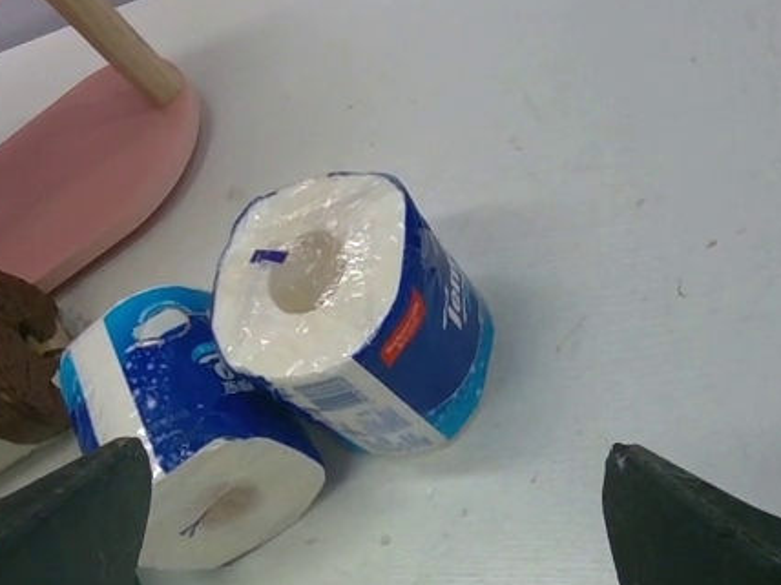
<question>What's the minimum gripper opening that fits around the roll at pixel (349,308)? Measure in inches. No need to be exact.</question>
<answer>4 in</answer>
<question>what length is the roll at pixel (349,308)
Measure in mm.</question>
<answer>144 mm</answer>
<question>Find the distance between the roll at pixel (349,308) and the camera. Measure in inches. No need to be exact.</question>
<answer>13 in</answer>
